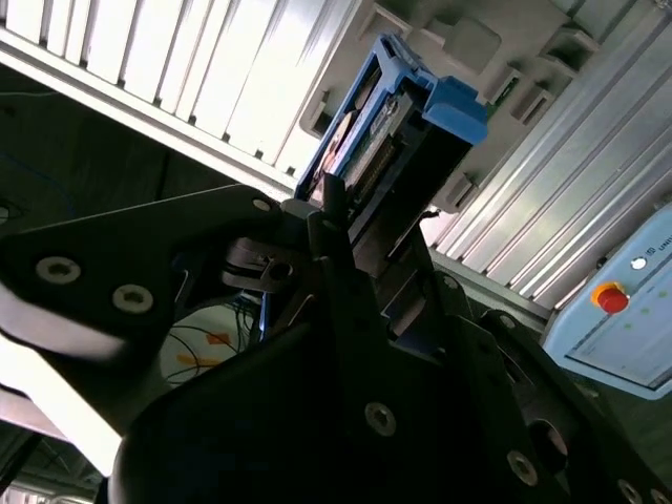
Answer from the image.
### Which is at less depth: the disk at (391, 131) or pixel (318, 122)?
the disk at (391, 131)

### What's the distance between pixel (416, 123) and pixel (264, 417)? A rough figure will do. Don't use digits.
four inches

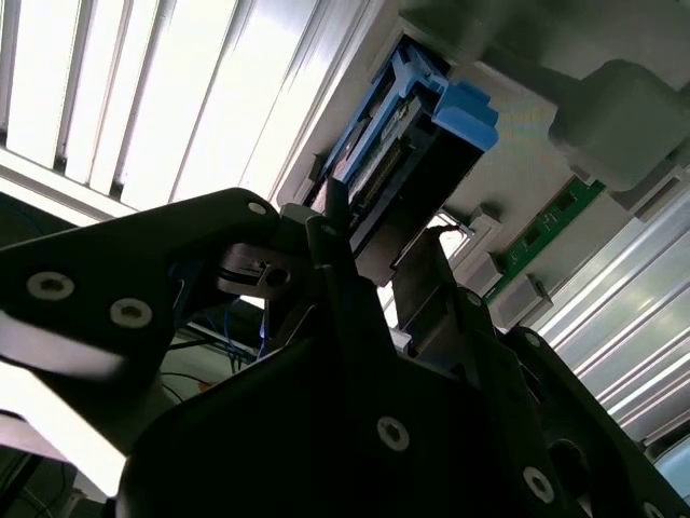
### Which is at less depth: the disk at (426, 134) or pixel (540, 472)?
pixel (540, 472)

### What's the distance between the disk at (426, 134) and pixel (514, 198)? A rough figure will do. Don't use digits.
seven inches

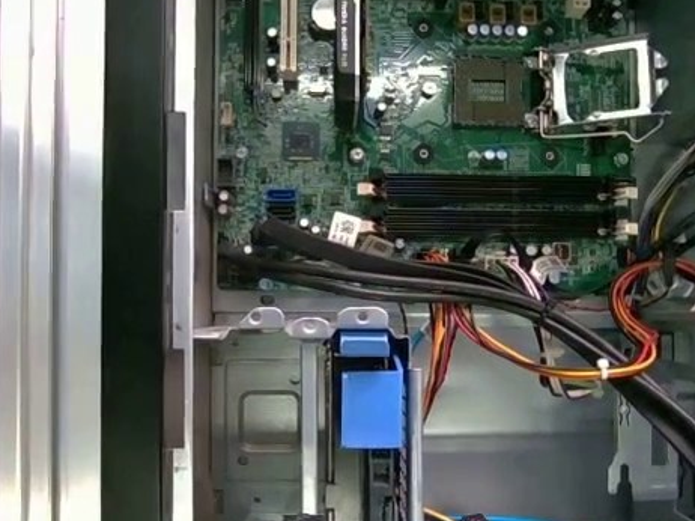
### Which is at less depth: the disk at (370, 389) or the motherboard at (450, 86)?
the disk

### What's the distance between the motherboard at (450, 86) and the disk at (370, 389)? A rough figure will do. Don't use digits.
nine inches

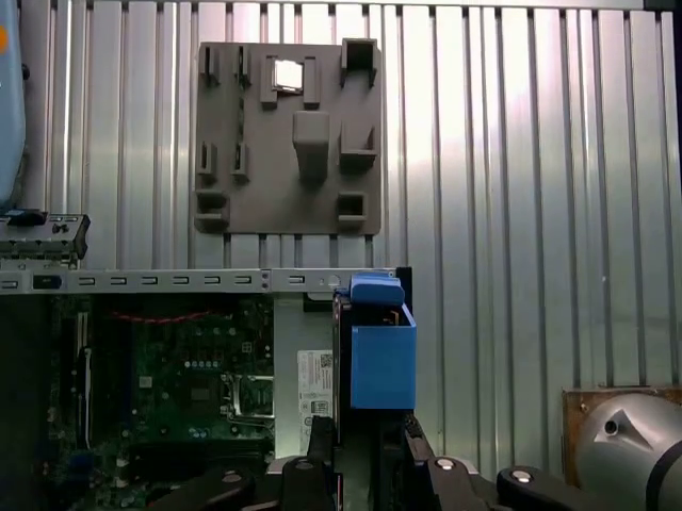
### Which is at less depth: pixel (18, 416) or the disk at (383, 352)?
the disk at (383, 352)

### What's the distance between the disk at (383, 352) and pixel (494, 219)? A rough figure will do. Don't use digits.
sixteen inches

